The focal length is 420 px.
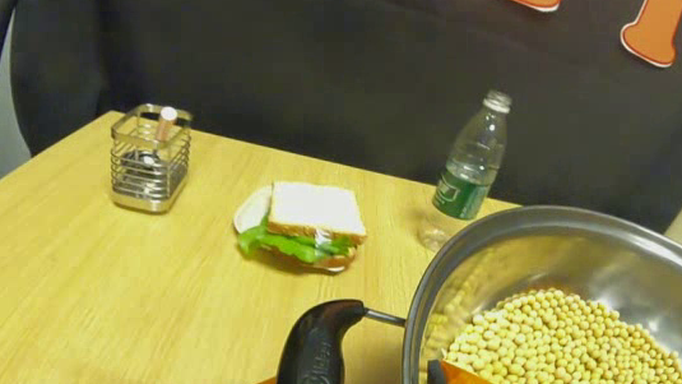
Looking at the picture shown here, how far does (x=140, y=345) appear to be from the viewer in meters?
0.276

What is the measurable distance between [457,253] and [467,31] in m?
0.499

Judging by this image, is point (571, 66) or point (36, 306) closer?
point (36, 306)

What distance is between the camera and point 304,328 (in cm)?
13.4

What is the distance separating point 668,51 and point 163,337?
34.20 inches

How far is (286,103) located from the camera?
2.200ft

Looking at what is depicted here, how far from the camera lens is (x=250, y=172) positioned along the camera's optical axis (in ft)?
1.846

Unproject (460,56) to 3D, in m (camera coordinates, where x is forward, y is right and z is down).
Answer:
(0.581, 0.188, -0.241)

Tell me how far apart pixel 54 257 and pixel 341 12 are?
0.545m

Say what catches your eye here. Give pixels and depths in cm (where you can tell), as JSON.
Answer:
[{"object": "round stainless-steel pot", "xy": [607, 318], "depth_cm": 23.7}, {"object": "sandwich", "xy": [307, 226], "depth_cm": 40.5}, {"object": "clear plastic bottle", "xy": [472, 167]}, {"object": "light wooden table", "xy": [59, 318], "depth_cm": 26.5}, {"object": "wire holder", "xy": [151, 158]}]

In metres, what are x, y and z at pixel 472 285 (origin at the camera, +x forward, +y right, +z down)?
(0.222, 0.076, 0.063)

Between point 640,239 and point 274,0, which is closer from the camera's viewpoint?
point 640,239

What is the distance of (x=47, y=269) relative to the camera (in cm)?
30.2

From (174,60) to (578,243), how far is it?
0.690 metres

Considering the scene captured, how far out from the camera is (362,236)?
414mm

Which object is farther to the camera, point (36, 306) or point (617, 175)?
point (617, 175)

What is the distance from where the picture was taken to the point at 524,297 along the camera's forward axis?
0.809 ft

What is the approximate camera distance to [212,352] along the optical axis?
0.955ft
